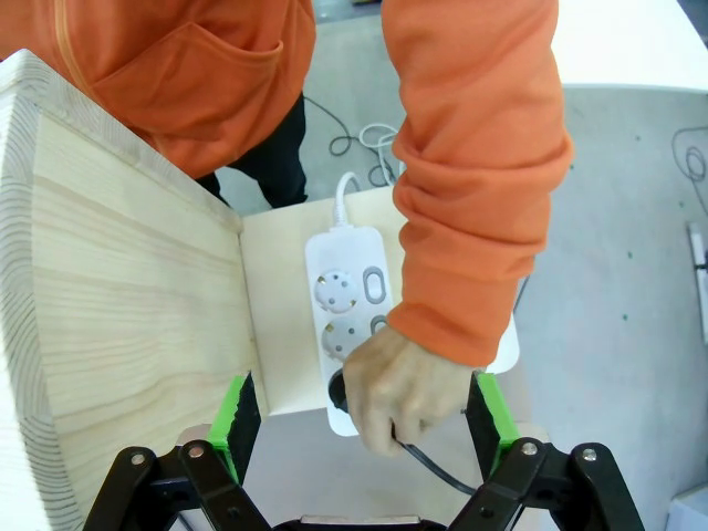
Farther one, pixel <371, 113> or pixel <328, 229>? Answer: pixel <371, 113>
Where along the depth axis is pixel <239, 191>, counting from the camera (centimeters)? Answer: 136.4
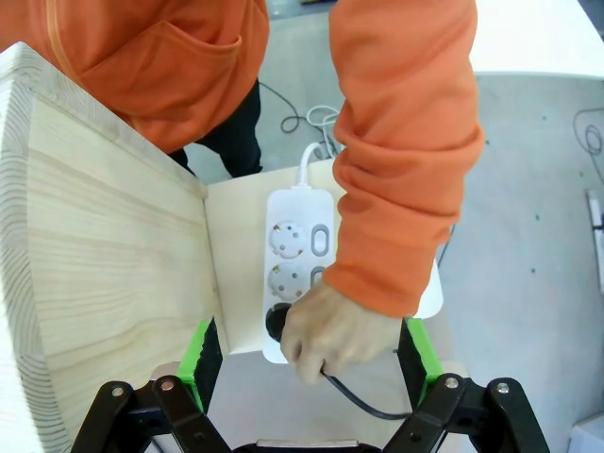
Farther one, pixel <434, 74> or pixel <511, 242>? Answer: pixel <511, 242>
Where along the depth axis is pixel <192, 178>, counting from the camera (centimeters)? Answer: 34.3
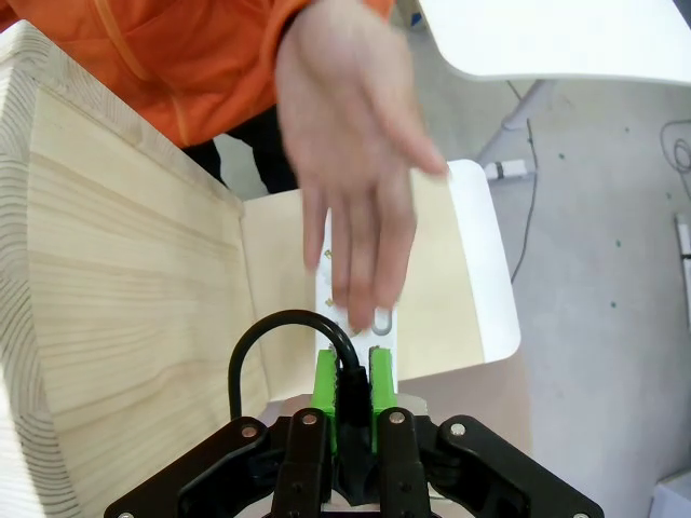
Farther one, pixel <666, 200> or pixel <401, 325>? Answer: pixel <666, 200>
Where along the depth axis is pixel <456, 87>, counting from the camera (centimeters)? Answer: 141.2
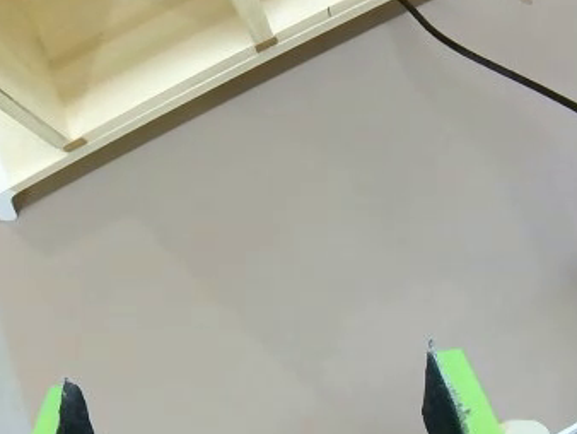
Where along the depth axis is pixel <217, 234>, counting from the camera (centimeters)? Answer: 54.8
